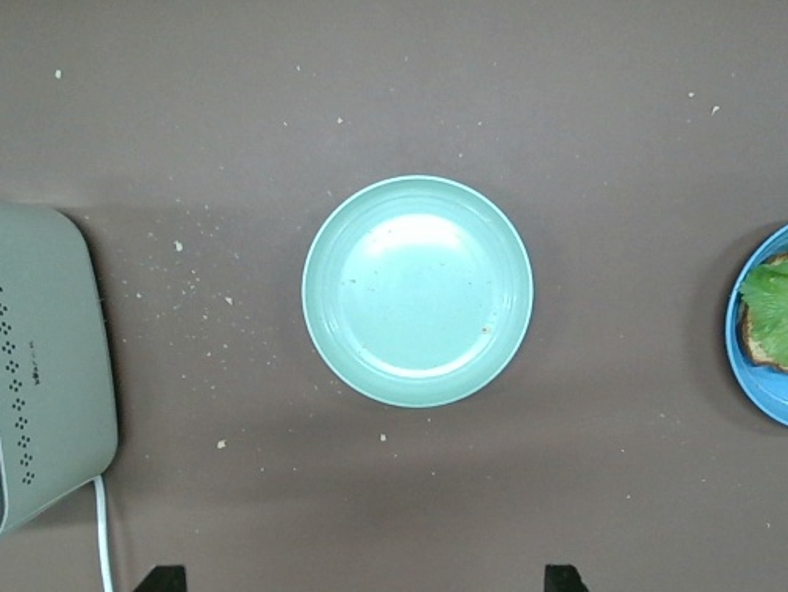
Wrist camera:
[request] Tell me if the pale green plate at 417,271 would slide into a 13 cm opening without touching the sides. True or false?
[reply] false
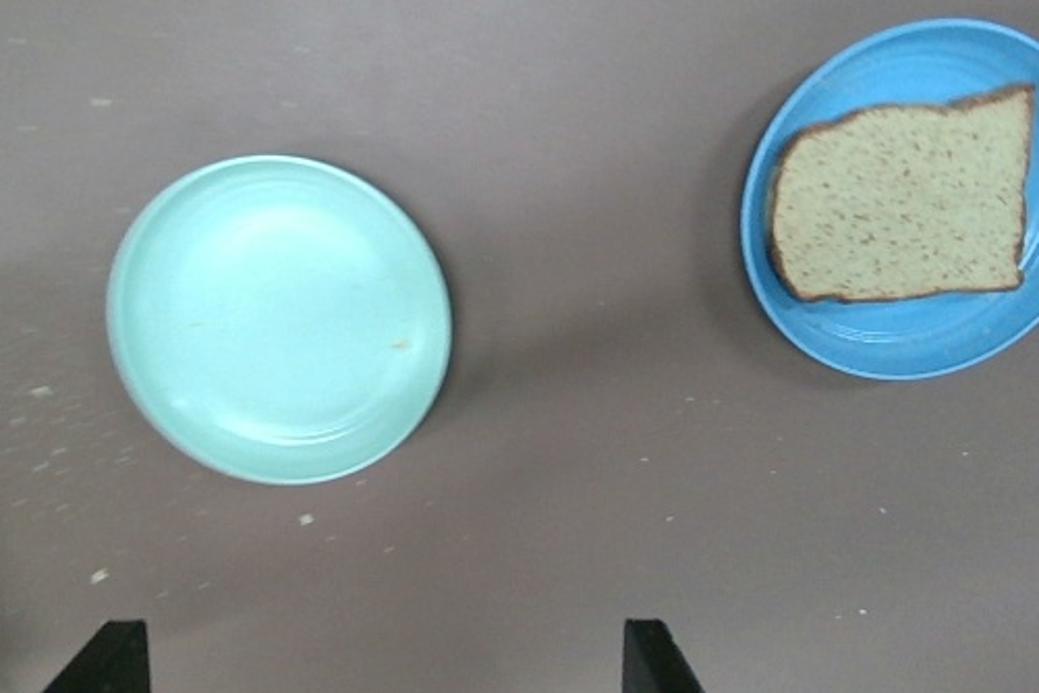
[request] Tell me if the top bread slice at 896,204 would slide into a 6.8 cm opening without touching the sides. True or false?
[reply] false
